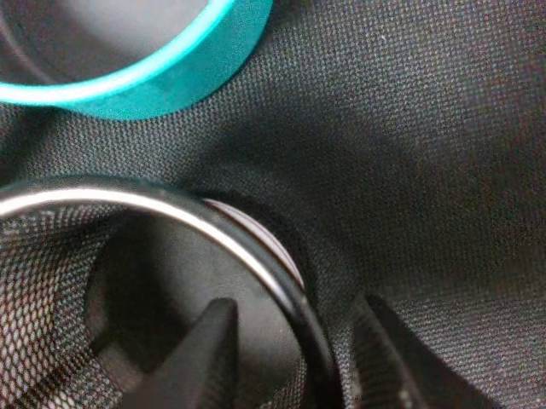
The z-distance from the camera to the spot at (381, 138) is 0.175 meters.
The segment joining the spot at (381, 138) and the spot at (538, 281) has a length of 0.070 meters.
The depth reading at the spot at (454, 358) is 0.176 meters.
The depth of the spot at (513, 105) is 0.172 meters.
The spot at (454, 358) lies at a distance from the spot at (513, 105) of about 0.086 meters.
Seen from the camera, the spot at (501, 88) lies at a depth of 0.172 meters.
